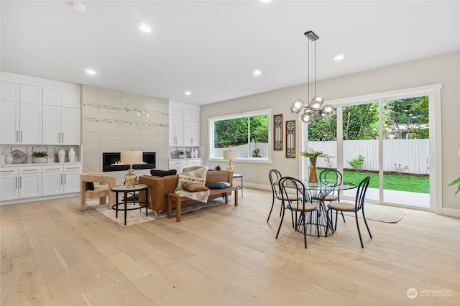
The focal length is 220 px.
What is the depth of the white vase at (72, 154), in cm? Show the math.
Edge pixels: (71, 147), (71, 162)
True size ≈ 38.2 cm
Size in pixels = 162 − 147 = 15 px
Distance = focal length × true size ÷ size in pixels = 220 × 38.2 ÷ 15 = 560.3 cm
